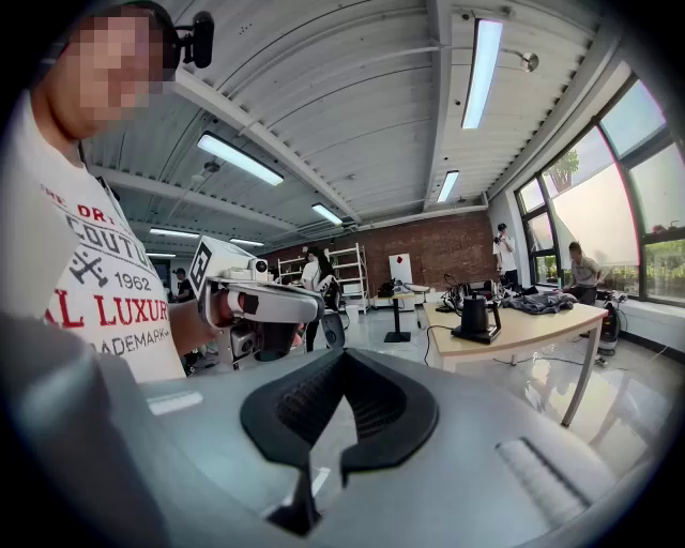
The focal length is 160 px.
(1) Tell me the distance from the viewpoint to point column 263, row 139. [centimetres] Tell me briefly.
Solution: The depth at point column 263, row 139 is 140cm.
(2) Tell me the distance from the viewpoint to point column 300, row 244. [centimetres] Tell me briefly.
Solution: The depth at point column 300, row 244 is 521cm.
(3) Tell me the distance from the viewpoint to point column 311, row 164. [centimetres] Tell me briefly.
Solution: The depth at point column 311, row 164 is 220cm.
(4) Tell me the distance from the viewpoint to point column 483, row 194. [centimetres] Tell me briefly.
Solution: The depth at point column 483, row 194 is 325cm.
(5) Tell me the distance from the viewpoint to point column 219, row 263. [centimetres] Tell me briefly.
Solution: The depth at point column 219, row 263 is 16cm.
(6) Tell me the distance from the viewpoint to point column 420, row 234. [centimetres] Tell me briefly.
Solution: The depth at point column 420, row 234 is 421cm.
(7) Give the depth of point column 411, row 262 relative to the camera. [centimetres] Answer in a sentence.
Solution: The camera sees point column 411, row 262 at a depth of 431cm.
